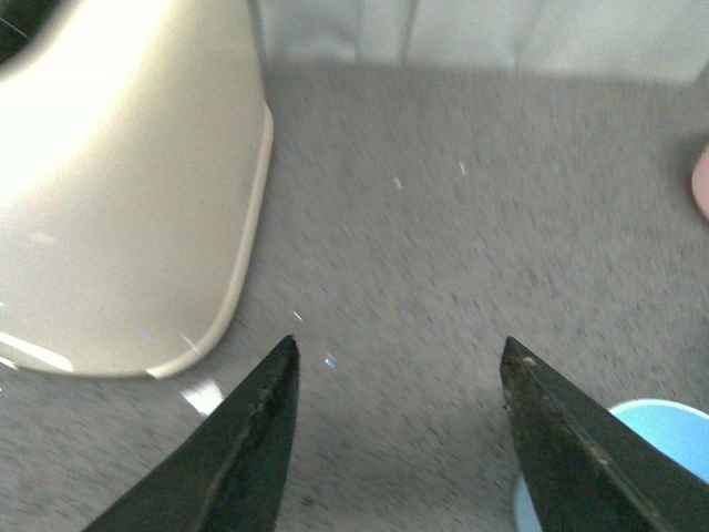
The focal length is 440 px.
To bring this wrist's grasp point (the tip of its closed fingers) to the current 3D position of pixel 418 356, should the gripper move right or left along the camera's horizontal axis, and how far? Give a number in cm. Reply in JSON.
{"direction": "right", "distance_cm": 2.8}

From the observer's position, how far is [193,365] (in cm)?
24.8

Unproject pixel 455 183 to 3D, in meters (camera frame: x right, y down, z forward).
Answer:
(0.077, -0.067, 0.333)

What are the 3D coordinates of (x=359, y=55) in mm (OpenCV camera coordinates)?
(5, -195, 397)

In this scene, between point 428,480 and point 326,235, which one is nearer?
point 428,480

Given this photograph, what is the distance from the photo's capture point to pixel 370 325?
269 millimetres

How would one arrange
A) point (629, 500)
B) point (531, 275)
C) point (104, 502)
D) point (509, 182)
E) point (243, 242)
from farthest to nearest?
point (509, 182), point (531, 275), point (243, 242), point (104, 502), point (629, 500)

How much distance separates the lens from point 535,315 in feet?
0.922

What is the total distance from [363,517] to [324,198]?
0.658 feet

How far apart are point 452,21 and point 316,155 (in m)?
0.161

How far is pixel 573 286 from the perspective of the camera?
294 millimetres

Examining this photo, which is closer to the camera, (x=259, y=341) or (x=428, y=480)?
(x=428, y=480)

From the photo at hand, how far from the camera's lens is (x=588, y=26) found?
357mm

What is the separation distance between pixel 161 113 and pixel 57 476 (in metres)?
0.187

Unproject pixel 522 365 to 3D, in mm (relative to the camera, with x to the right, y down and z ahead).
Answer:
(34, 19, 90)

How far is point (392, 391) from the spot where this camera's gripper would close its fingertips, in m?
0.156

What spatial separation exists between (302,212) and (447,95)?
0.586ft

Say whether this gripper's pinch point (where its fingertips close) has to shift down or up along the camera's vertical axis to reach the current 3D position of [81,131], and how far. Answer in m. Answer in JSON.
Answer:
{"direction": "up", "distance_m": 0.057}

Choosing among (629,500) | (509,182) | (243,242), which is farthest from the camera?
(509,182)

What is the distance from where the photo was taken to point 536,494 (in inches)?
3.35

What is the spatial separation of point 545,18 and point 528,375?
0.370m

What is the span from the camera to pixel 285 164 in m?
0.329

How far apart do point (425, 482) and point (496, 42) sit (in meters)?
0.347

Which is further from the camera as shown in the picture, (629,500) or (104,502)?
(104,502)

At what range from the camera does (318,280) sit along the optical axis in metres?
0.281

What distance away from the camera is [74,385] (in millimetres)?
237

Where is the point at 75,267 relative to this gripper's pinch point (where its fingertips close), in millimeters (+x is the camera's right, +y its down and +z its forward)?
(-101, -20, 42)
